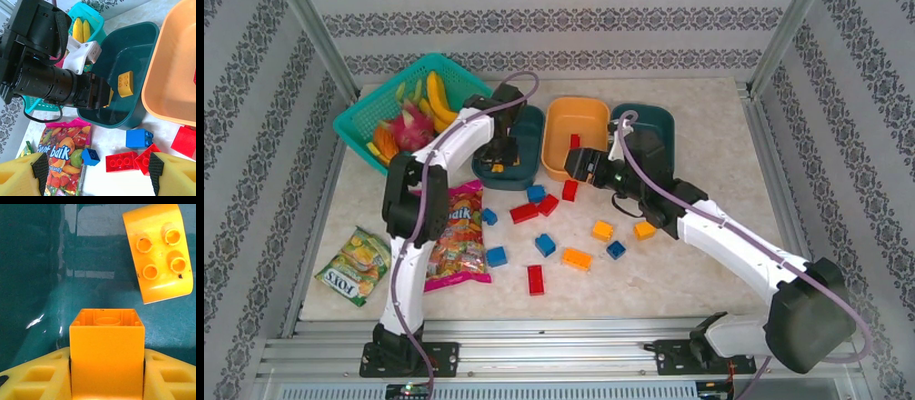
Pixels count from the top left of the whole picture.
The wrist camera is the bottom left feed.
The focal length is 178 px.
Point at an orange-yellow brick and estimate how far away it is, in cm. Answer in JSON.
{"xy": [107, 350], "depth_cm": 7.5}
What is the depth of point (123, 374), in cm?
7.6
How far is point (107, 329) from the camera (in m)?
0.07
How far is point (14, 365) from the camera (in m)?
0.10
